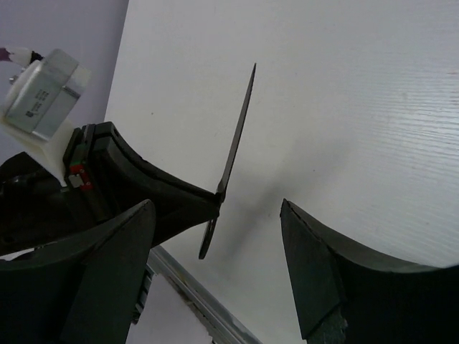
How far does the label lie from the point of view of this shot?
I'd estimate 14.5 cm.
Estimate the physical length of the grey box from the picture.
5.1 cm end to end.
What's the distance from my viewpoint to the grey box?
Roughly 14.6 cm from the viewpoint.
